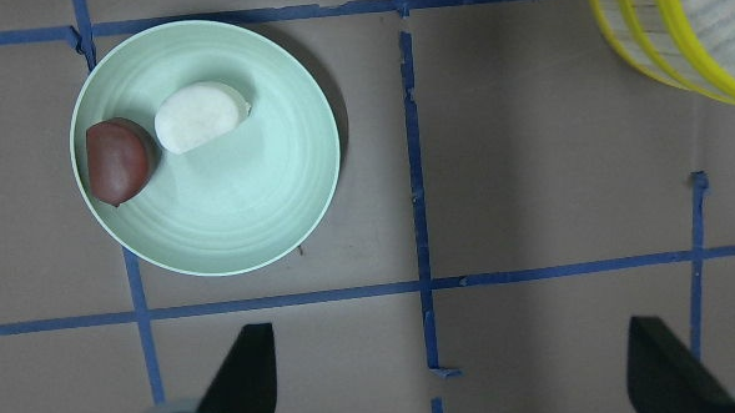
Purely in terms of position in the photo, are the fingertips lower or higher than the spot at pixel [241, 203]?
lower
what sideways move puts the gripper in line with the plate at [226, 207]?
left: 15.8cm
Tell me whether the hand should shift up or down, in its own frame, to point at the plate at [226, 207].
down
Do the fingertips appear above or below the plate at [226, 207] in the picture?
below
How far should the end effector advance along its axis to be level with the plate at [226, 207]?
30.7cm
